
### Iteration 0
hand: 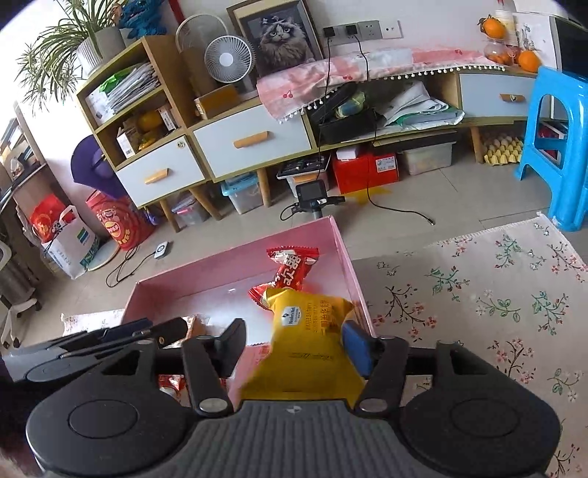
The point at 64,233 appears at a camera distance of 1098 mm.
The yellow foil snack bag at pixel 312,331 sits 172 mm from the camera.
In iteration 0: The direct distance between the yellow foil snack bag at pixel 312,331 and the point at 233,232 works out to 876 mm.
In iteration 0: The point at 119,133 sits 815 mm from the camera.

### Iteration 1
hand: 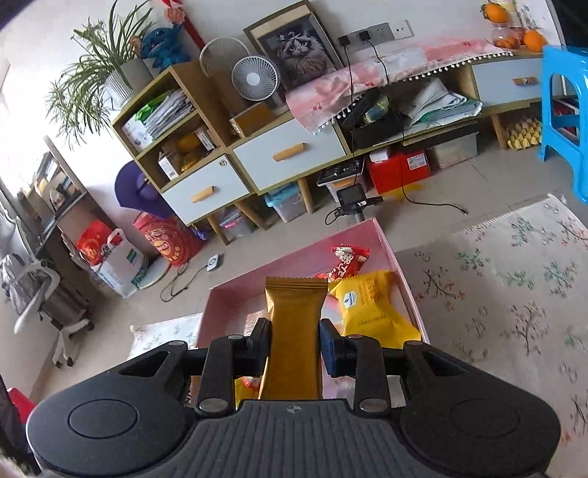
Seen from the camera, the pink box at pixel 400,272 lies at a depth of 237 mm.
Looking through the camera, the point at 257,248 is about 1133 mm away.
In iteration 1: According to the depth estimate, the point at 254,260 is 1079 mm from the camera.
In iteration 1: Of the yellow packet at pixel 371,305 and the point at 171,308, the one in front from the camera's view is the yellow packet at pixel 371,305.
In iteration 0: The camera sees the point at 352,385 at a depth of 145 mm.
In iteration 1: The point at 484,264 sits 242 mm from the camera.
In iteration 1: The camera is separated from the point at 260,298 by 375 mm.
